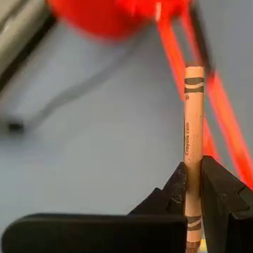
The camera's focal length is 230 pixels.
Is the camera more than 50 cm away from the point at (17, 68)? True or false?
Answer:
False.
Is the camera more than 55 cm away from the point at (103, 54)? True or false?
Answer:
False.
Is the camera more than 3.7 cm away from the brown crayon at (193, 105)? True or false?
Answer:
True.
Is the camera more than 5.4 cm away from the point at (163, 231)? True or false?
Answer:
False.
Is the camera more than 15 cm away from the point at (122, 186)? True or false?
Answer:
True.
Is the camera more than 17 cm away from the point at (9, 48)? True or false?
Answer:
True.
